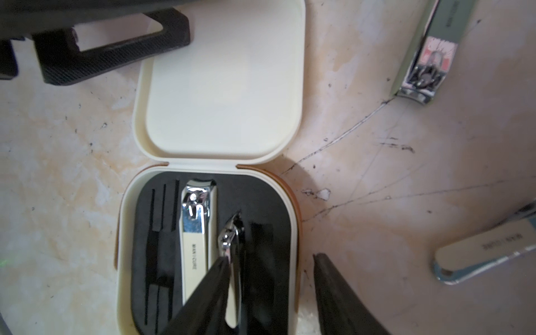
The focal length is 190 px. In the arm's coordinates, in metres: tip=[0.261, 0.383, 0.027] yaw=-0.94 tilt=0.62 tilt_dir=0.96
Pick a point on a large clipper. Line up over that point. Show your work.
Large clipper: pixel (197, 228)
Going straight down, the gripper lands at: (268, 272)
Offset right in the image ≈ -0.039 m
Offset up in the image ≈ 0.020 m
Image right, in the arm's axes = (cos(yaw), sin(yaw)) = (cos(-0.94), sin(-0.94)) = (0.590, -0.808)
Image up, in the arm's axes = (-sin(yaw), cos(yaw)) = (0.808, 0.590)
Move = offset right × image right + offset up × image up = -0.039 × (0.590, -0.808) + 0.020 × (0.808, 0.590) = (-0.007, 0.043) m
Goal = tip + move = (0.261, 0.383) + (-0.007, 0.043) = (0.254, 0.426) m
Length of the move = √((-0.007)² + 0.043²) = 0.044 m
Lined up already (within 0.02 m)? 0.044 ≥ 0.02, so no
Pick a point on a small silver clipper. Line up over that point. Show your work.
Small silver clipper: pixel (232, 241)
Going straight down, the gripper lands at: (268, 272)
Offset right in the image ≈ -0.019 m
Offset up in the image ≈ 0.014 m
Image right, in the arm's axes = (cos(yaw), sin(yaw)) = (cos(-0.94), sin(-0.94)) = (0.590, -0.808)
Image up, in the arm's axes = (-sin(yaw), cos(yaw)) = (0.808, 0.590)
Move = offset right × image right + offset up × image up = -0.019 × (0.590, -0.808) + 0.014 × (0.808, 0.590) = (0.000, 0.024) m
Goal = tip + move = (0.261, 0.383) + (0.000, 0.024) = (0.261, 0.407) m
Length of the move = √(0.000² + 0.024²) = 0.024 m
Lined up already (within 0.02 m)? 0.024 ≥ 0.02, so no
